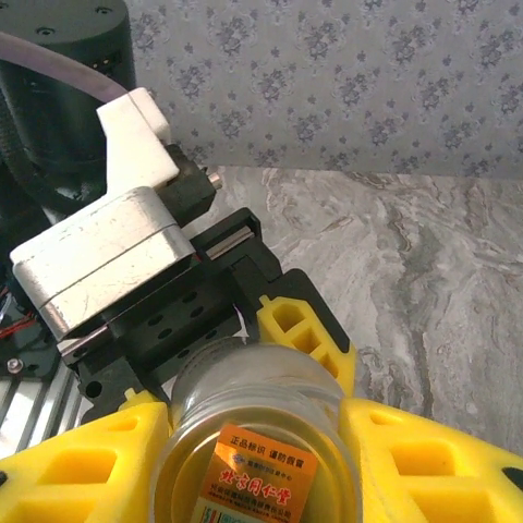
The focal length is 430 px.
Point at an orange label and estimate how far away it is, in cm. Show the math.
Pixel: (259, 478)
Edge pixels: (207, 472), (304, 504)
Span in the image = √((304 - 207)² + (504 - 472)²) = 102 px
True span ≈ 1.8 cm
Distance from the camera = focal length × true span / span in the image = 430 × 1.8 / 102 = 7.6 cm
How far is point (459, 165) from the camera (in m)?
0.695
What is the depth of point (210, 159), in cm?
70.0
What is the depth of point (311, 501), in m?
0.075
